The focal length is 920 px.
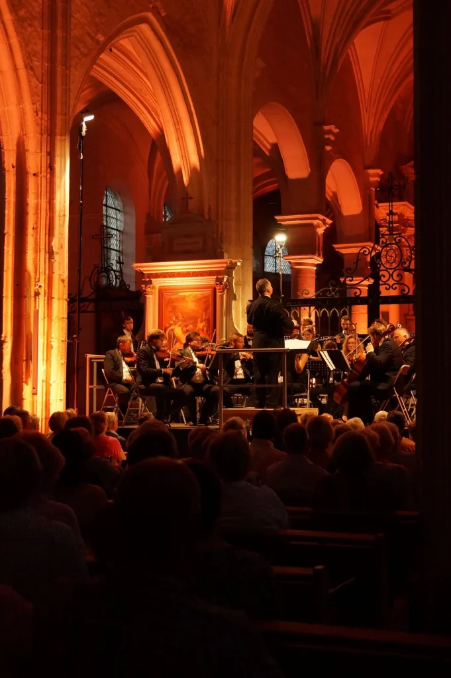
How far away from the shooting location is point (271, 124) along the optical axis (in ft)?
69.4

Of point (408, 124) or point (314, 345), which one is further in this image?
point (408, 124)

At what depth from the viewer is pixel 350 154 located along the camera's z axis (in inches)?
970

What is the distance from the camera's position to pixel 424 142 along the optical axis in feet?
12.9

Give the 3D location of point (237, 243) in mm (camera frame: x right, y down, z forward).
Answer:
(227, -1808, 17531)

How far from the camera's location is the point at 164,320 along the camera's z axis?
1719cm

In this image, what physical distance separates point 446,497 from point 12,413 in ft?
17.0

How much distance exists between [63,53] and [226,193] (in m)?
5.09

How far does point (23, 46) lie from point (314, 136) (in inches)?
402

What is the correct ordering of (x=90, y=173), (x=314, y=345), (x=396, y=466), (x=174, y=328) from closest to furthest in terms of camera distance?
(x=396, y=466)
(x=314, y=345)
(x=174, y=328)
(x=90, y=173)

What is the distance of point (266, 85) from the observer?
1967 cm

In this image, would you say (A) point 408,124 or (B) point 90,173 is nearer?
(B) point 90,173

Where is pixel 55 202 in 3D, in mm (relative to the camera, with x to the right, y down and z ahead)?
(-2361, -1895, 12836)

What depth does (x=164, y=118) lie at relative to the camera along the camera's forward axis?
17375 mm

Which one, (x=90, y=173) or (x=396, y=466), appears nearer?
(x=396, y=466)

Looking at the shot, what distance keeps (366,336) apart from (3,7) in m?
7.31

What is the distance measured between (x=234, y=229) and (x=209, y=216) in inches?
21.4

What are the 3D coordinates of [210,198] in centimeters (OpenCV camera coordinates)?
(-28, -265, 1745)

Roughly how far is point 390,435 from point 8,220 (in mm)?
8255

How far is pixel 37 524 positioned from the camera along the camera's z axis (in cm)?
267

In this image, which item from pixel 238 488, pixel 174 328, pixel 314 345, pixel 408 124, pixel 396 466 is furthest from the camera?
pixel 408 124

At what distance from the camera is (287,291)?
33.7 m

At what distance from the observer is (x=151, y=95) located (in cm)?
1911
